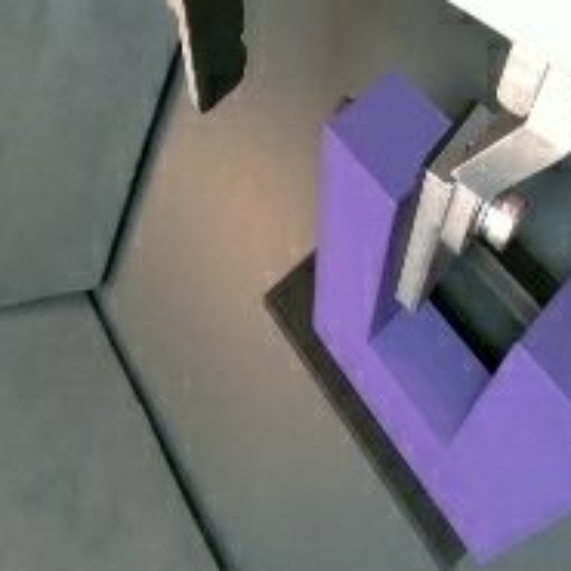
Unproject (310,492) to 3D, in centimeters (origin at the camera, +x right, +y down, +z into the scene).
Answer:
(1.4, 8.7, 27.3)

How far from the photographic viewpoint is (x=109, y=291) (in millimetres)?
383

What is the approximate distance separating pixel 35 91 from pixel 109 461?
0.652 ft

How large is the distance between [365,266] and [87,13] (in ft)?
0.792

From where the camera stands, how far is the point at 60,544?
32.4 cm

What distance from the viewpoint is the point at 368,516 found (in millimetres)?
251

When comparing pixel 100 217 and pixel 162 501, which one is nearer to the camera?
pixel 162 501

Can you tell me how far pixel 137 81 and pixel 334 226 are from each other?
0.208m

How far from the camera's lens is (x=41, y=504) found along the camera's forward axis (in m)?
0.335

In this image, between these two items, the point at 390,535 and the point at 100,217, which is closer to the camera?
the point at 390,535

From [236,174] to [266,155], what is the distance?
0.084 ft

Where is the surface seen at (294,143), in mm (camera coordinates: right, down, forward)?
(5, -59, 264)

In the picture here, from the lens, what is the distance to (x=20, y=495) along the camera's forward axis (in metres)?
0.338

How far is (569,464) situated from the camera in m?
0.117

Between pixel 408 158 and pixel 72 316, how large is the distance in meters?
0.329

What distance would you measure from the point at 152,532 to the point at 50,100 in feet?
0.752

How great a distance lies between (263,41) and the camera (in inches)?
10.74

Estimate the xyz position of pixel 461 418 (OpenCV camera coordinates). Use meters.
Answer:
(0.063, 0.036, 0.173)

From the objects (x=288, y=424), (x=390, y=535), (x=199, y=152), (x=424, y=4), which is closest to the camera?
(x=424, y=4)

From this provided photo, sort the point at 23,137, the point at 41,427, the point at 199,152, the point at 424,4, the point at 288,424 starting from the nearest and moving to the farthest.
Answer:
the point at 424,4 → the point at 288,424 → the point at 199,152 → the point at 23,137 → the point at 41,427

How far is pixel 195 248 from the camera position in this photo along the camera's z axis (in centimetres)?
31.8

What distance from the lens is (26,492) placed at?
0.339 m

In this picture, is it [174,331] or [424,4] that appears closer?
[424,4]
